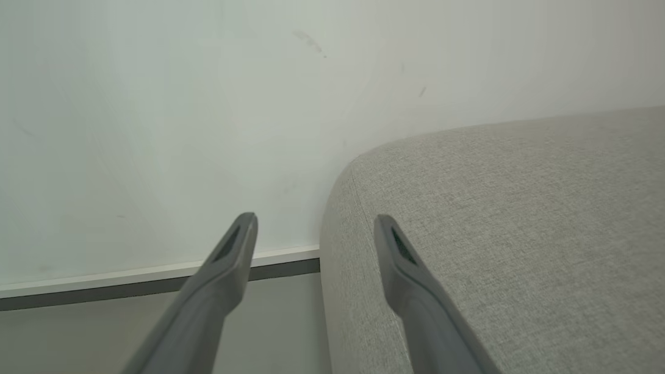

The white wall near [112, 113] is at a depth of 40.2 centimetres.
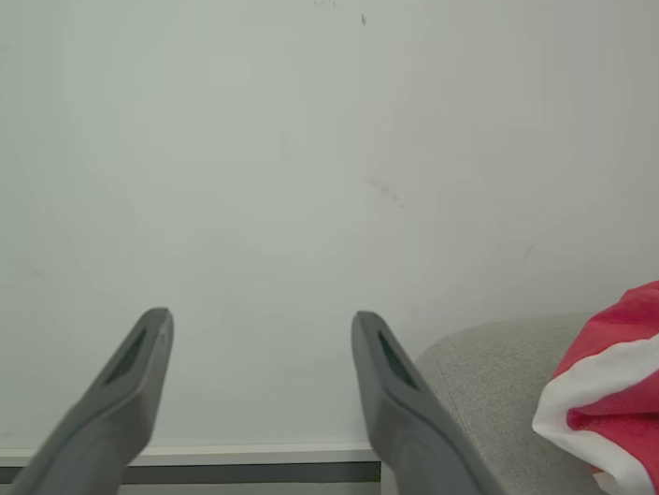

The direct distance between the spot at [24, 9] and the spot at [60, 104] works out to 9.0 centimetres.
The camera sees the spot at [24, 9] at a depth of 42.4 centimetres.
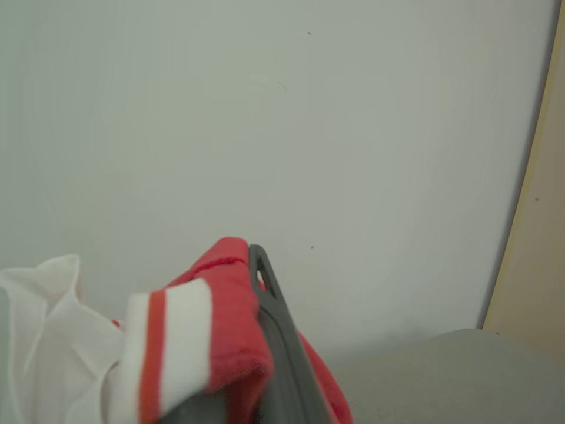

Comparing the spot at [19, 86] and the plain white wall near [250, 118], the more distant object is the plain white wall near [250, 118].
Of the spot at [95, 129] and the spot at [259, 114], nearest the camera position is the spot at [95, 129].
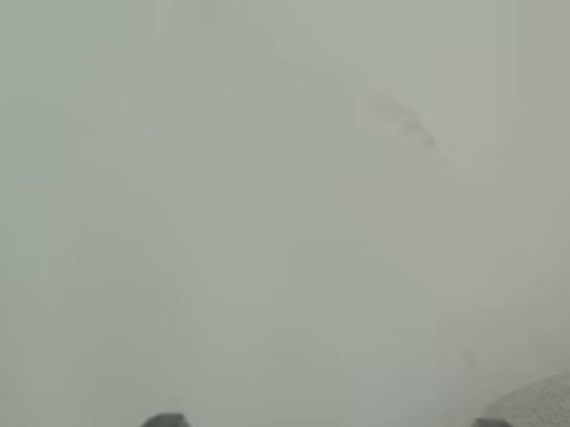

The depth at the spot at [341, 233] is 43.9 centimetres.
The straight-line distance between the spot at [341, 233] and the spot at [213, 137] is 9.2 centimetres.
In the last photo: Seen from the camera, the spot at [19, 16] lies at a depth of 41.7 centimetres.
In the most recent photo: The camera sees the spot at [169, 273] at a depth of 45.0 centimetres.
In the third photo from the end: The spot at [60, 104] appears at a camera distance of 45.5 centimetres.
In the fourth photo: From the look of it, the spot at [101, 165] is 43.5 centimetres from the camera.
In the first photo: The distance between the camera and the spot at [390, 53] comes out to 42.1 centimetres.
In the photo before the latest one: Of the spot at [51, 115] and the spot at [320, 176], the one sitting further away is the spot at [320, 176].
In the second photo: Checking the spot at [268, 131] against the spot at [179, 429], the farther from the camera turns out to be the spot at [179, 429].
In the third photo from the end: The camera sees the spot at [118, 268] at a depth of 51.9 centimetres.
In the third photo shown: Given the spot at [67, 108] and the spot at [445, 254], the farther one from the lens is the spot at [445, 254].
